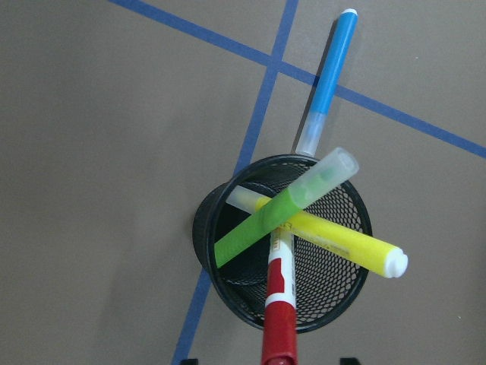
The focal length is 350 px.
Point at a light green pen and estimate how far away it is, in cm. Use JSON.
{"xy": [338, 166], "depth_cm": 16.9}
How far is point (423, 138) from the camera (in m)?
0.318
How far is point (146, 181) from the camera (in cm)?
25.9
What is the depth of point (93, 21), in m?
0.259
